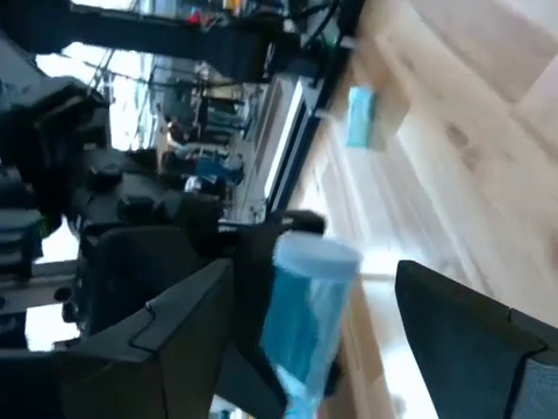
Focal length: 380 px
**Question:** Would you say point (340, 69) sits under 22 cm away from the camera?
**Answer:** No

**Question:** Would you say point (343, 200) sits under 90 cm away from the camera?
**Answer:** Yes

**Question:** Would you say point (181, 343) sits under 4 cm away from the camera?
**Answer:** No

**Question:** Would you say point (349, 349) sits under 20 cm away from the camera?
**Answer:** No

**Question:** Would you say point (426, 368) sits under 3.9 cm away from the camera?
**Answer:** No

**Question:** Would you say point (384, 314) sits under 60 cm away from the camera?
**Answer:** Yes

